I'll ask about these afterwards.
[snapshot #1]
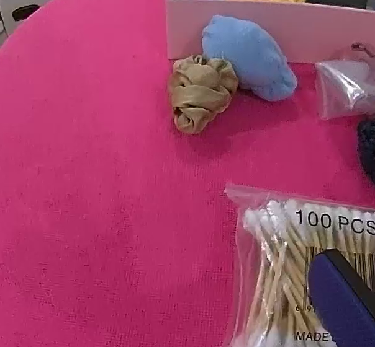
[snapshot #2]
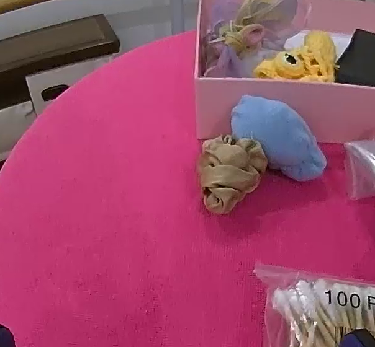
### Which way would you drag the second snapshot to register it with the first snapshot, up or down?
Up.

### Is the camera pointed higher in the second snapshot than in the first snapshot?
Yes.

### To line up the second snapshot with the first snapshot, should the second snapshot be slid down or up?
Up.

